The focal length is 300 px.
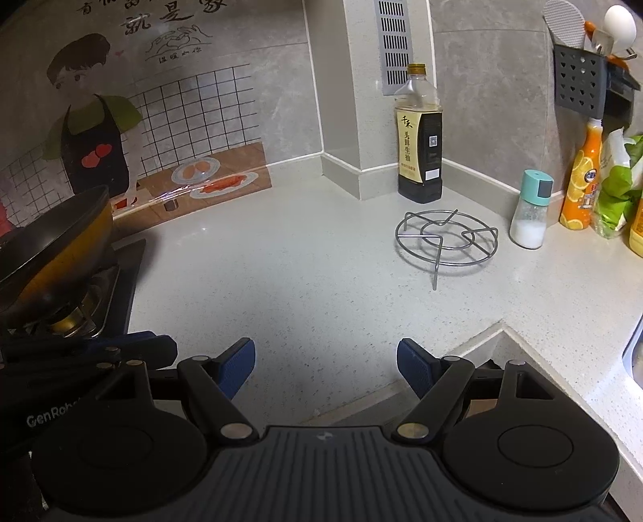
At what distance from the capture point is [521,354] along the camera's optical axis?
0.261 metres

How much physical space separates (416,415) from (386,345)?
0.247 meters

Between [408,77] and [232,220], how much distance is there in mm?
468

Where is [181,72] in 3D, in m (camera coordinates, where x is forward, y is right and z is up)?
(0.485, -0.311, 0.432)

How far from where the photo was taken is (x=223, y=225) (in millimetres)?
576

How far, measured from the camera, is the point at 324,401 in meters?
0.257

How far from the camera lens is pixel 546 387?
6.6 centimetres

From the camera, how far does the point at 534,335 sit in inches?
10.75

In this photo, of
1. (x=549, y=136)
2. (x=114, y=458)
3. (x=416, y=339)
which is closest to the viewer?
(x=114, y=458)

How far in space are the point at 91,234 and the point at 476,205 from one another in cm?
66.1

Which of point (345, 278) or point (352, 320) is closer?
point (352, 320)

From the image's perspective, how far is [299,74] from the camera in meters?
0.591

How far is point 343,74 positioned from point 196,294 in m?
0.477

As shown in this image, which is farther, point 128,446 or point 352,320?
point 352,320

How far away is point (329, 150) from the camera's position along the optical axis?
2.258 feet

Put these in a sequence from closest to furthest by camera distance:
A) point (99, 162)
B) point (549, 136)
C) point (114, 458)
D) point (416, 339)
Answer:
1. point (114, 458)
2. point (416, 339)
3. point (549, 136)
4. point (99, 162)

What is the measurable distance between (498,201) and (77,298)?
0.761 metres

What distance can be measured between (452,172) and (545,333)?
0.415m

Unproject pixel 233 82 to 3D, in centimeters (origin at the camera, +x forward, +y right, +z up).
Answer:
(54.8, -20.3, 42.1)

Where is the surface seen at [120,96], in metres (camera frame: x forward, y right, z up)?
(0.452, -0.443, 0.381)

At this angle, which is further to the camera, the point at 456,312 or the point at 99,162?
the point at 99,162

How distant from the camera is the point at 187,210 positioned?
0.650 meters

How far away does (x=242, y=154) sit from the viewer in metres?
0.648
